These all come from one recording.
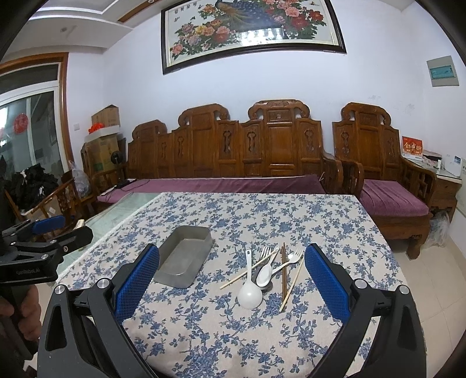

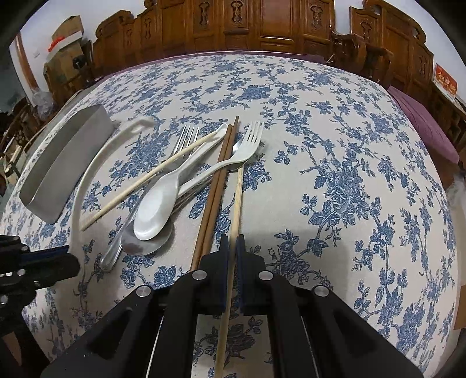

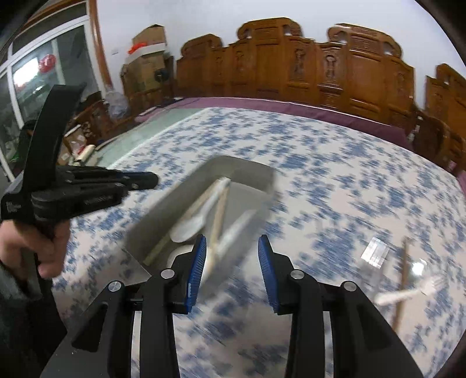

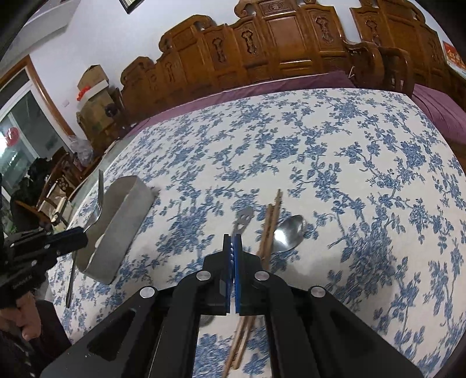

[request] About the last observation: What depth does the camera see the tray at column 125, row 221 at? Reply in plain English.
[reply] Measured from the camera, the tray at column 125, row 221 is 261 mm away.
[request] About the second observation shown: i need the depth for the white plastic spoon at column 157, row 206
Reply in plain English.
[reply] The z-distance from the camera to the white plastic spoon at column 157, row 206 is 135 mm.
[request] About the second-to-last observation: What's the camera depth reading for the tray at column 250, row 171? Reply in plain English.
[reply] The tray at column 250, row 171 lies at roughly 282 mm from the camera.
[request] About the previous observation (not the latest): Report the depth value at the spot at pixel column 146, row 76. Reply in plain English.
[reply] The distance from the camera to the spot at pixel column 146, row 76 comes out to 1372 mm.
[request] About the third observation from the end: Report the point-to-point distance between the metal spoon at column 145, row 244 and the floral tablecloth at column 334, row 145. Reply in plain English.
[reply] The actual distance between the metal spoon at column 145, row 244 and the floral tablecloth at column 334, row 145 is close to 226 mm.
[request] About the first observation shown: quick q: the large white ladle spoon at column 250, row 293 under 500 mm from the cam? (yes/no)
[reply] yes
